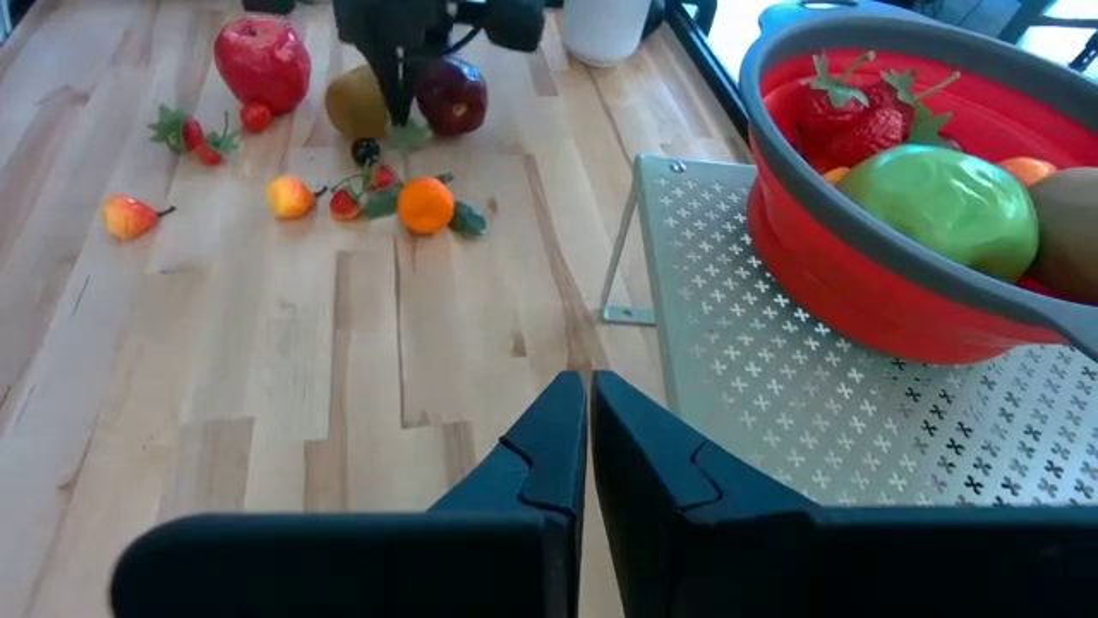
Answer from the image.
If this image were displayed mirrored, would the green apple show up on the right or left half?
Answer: left
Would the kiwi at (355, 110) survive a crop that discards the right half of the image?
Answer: yes
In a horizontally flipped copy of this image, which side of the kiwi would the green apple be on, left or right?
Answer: left
